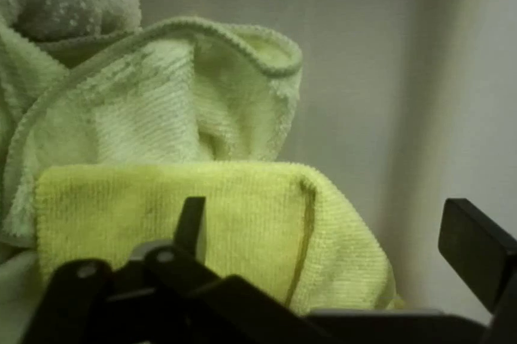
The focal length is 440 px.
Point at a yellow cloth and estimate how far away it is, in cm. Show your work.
Position in the image: (289, 237)
Endpoints: (37, 226), (377, 242)
Size in pixels = sqrt((377 - 37)^2 + (242 - 226)^2) = 340 px
Physical size: about 12.7 cm
Distance = focal length * physical size / size in pixels = 440 * 12.7 / 340 = 16.4 cm
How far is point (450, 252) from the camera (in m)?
0.15
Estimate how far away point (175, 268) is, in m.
0.11
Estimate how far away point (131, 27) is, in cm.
18.4
